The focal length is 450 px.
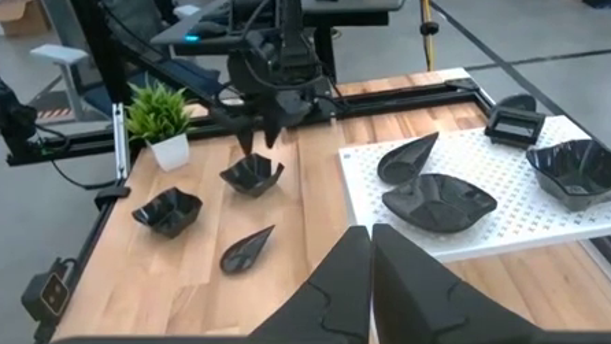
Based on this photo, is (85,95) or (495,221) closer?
(495,221)

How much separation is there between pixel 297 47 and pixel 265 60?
0.27 metres

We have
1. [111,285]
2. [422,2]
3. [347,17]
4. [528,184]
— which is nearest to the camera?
[528,184]

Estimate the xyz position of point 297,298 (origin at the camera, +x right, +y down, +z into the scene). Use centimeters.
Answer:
(-0.1, 1.9, 6.7)

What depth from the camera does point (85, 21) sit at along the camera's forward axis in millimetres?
789

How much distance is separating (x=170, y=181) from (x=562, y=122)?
2.126 feet

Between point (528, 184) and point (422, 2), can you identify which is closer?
point (528, 184)

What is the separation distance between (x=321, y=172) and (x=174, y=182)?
26.8 cm

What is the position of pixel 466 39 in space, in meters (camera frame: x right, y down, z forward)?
(1.280, -1.056, 3.453)

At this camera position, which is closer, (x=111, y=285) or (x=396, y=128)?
(x=111, y=285)

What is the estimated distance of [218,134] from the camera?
945 mm

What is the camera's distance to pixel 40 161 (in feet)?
3.17

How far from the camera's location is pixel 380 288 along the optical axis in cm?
8.7

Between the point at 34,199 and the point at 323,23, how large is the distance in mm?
1925

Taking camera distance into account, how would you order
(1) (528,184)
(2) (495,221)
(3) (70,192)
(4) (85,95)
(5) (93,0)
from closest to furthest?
(2) (495,221), (1) (528,184), (5) (93,0), (4) (85,95), (3) (70,192)

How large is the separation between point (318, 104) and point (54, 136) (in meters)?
0.57

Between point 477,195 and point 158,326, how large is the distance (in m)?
0.41

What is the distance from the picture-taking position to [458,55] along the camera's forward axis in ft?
10.55

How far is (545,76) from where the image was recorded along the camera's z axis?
277.9 centimetres

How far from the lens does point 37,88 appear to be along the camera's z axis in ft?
11.42

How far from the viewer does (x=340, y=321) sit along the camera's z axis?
0.200 ft

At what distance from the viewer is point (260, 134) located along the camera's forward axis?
0.91 m

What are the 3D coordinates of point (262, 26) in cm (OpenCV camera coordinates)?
(-6.0, -20.6, 63.2)
